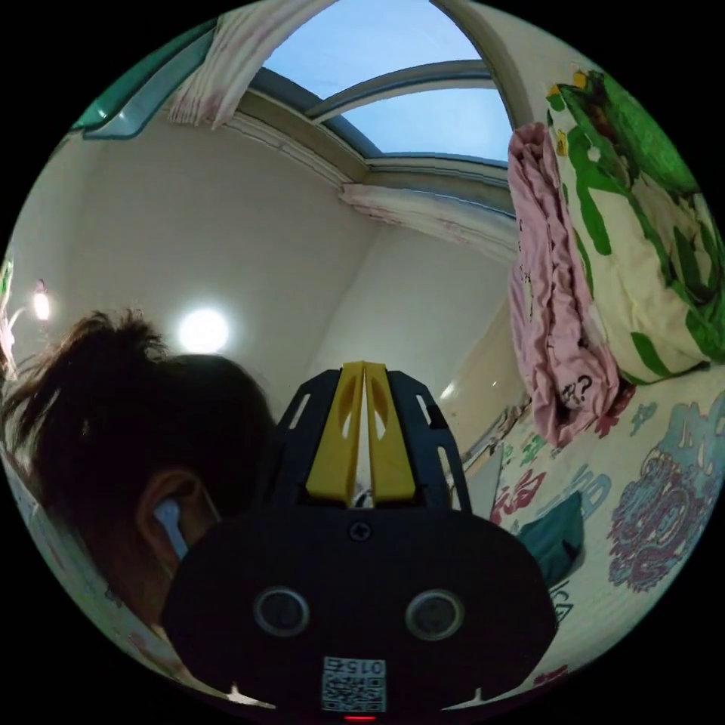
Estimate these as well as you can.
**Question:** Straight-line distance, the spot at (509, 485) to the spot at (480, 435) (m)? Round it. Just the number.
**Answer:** 2.5

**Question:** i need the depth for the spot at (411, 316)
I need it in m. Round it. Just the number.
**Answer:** 3.7

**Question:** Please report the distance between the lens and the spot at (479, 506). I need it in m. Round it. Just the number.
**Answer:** 1.1

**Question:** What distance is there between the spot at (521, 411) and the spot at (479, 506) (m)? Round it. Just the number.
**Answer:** 1.5

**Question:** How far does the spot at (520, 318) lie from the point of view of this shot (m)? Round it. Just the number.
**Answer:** 1.5

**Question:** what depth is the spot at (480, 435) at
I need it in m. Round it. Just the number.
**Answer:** 3.2

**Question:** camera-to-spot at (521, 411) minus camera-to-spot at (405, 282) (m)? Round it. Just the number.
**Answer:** -1.4

